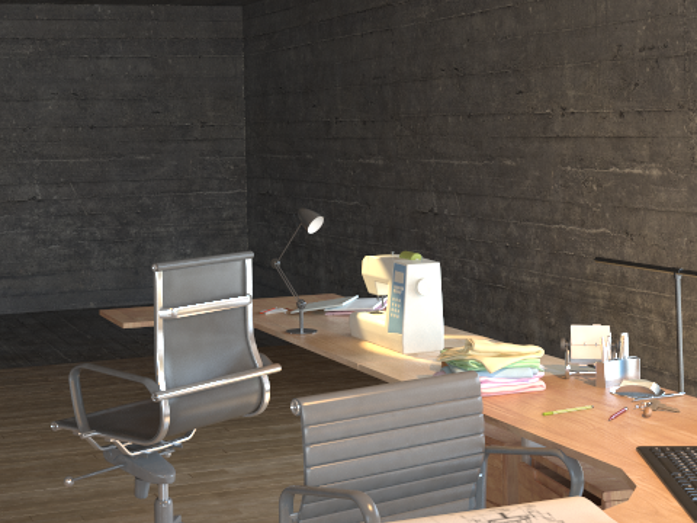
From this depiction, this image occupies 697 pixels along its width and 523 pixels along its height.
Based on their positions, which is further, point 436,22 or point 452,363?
point 436,22

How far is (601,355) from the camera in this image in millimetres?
3344

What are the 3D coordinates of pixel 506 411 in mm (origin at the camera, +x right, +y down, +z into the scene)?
(364, 344, 3091)

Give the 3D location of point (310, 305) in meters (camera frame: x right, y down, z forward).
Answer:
(-0.14, 0.16, 4.82)

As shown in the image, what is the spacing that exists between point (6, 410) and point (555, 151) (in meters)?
3.15

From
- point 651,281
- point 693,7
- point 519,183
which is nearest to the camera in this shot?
point 693,7

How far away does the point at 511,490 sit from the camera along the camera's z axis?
3507 millimetres

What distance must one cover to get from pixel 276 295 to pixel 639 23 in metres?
5.36

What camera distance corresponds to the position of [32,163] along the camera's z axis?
34.9 ft

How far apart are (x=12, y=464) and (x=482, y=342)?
295 cm

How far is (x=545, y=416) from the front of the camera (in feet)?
9.99

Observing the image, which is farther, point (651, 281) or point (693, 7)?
point (651, 281)

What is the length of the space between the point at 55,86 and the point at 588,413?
8.37 m

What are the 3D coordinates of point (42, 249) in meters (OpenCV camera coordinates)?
(-2.58, -0.10, 10.74)

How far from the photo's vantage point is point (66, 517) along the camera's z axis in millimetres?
4801

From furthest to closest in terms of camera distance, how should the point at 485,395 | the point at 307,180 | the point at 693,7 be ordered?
the point at 307,180 → the point at 693,7 → the point at 485,395

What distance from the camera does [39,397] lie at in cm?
693

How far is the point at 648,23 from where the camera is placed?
19.8 ft

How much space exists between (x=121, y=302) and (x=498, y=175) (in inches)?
185

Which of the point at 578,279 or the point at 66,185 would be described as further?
the point at 66,185

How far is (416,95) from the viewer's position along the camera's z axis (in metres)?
8.26

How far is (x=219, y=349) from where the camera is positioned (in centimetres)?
412

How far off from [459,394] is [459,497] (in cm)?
24
